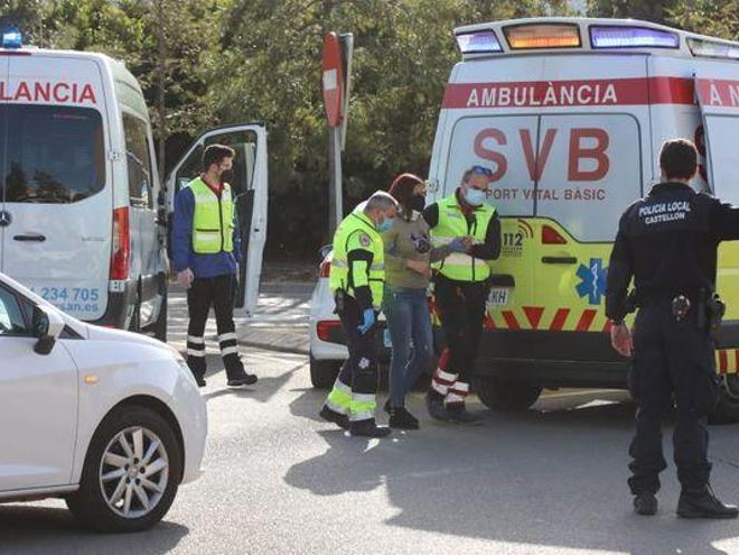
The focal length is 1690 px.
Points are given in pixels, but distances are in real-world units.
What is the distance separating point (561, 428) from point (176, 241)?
3541 millimetres

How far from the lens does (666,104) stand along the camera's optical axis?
1082 centimetres

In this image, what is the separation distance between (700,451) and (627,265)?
3.21 feet

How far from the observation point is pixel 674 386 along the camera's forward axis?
8.15 meters

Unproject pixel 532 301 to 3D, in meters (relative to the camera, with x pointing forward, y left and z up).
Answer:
(11.23, -1.08, -0.16)

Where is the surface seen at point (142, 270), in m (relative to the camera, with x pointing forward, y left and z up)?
(13.70, 1.84, 0.05)

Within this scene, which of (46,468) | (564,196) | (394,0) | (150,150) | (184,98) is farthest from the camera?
(184,98)

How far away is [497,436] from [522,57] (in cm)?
255

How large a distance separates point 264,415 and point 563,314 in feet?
7.27

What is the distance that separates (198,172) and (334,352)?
4.55m

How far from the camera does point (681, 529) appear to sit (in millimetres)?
7890

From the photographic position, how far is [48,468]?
737cm

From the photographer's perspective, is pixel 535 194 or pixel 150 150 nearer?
pixel 535 194

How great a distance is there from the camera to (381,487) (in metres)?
9.03

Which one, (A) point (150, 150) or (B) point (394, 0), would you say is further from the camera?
(B) point (394, 0)

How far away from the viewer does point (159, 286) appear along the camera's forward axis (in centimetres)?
1507

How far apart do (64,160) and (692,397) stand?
5.94m

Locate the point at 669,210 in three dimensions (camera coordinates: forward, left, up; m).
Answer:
(8.12, -1.44, 0.32)

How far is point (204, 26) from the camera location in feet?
97.1

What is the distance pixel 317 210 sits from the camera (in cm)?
3293

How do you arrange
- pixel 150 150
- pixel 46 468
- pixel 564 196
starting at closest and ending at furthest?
pixel 46 468 < pixel 564 196 < pixel 150 150

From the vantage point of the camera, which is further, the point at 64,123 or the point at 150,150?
the point at 150,150

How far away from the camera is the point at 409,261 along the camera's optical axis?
439 inches
